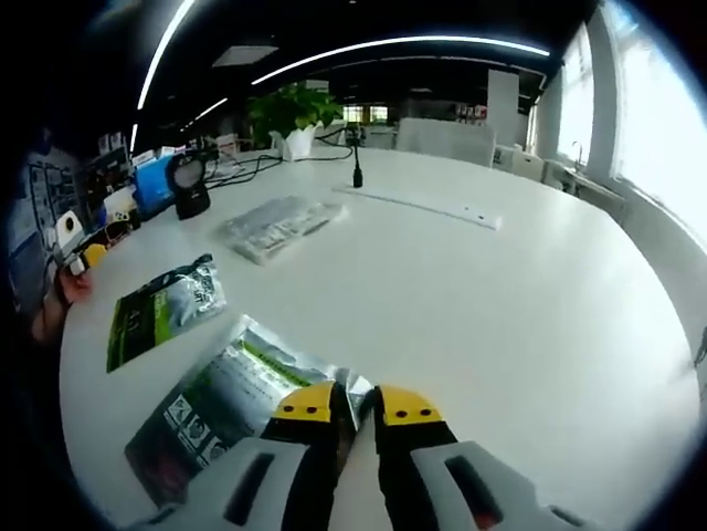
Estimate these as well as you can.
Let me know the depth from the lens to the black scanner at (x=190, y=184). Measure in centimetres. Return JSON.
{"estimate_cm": 33.5}

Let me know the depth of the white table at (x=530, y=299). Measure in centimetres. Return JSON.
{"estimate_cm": 17.8}

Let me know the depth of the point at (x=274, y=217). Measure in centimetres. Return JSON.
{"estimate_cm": 29.1}

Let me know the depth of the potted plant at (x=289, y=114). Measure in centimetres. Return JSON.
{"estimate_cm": 63.6}

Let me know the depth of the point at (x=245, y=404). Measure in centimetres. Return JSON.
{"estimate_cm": 10.6}

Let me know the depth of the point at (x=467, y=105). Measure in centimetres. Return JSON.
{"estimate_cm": 394.6}

